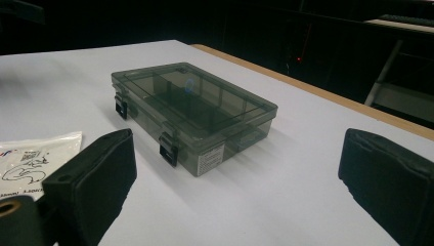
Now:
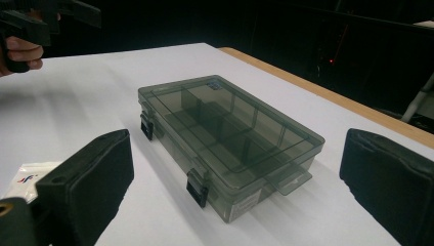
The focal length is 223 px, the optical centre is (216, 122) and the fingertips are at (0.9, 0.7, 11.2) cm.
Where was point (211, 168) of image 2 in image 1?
[179, 127]
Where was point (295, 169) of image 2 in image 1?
[252, 130]
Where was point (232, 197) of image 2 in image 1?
[197, 149]
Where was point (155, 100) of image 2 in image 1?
[129, 83]
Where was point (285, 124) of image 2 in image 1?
[245, 98]
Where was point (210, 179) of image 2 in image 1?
[178, 139]
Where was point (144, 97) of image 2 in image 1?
[119, 80]
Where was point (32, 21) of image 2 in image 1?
out of view
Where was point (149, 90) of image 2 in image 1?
[123, 74]
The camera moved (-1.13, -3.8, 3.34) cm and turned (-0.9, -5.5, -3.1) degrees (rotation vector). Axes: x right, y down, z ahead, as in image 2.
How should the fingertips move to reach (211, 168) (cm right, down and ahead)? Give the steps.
Match in image 1: (179, 127)
Lens distortion: small
With the camera's turn undone = (179, 127) rotated by (0.9, 5.5, 3.1) degrees = (201, 122)
Shift in y = 122 - 168 = -46 px
Pixels from centre = 122 - 122 = 0 px
Depth = (focal length · move down - pixels from centre · move ahead) / shift = (223 · (-3.8) - 0 · 3.34) / (-46) = (-847.4 - 0) / (-46) = -847.4 / (-46) = 18.4 cm
Right of the camera = (x - centre x) · depth / focal length = (211 - 216) · 18.4 / 223 = -0.4 cm
Down from the camera = (y - centre y) · depth / focal length = (168 - 122) · 18.4 / 223 = 3.8 cm
From the fingertips = (right, down, depth) - fingertips = (-0.4, 3.8, 18.4) - (0.9, 0.7, 11.2) = (-1.3, 3.1, 7.2) cm
Between the fingers? no
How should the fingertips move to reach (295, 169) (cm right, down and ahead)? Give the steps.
Match in image 1: (252, 130)
Lens distortion: small
With the camera's turn undone = (252, 130) rotated by (0.9, 5.5, 3.1) degrees = (274, 129)
Shift in y = 129 - 169 = -40 px
Pixels from centre = 129 - 122 = 7 px
Depth = (focal length · move down - pixels from centre · move ahead) / shift = (223 · (-3.8) - 7 · 3.34) / (-40) = (-847.4 - 23.38) / (-40) = -870.78 / (-40) = 21.8 cm
Right of the camera = (x - centre x) · depth / focal length = (295 - 216) · 21.8 / 223 = 7.7 cm
Down from the camera = (y - centre y) · depth / focal length = (169 - 122) · 21.8 / 223 = 4.6 cm
From the fingertips = (right, down, depth) - fingertips = (7.7, 4.6, 21.8) - (0.9, 0.7, 11.2) = (6.8, 3.9, 10.6) cm
Between the fingers? no
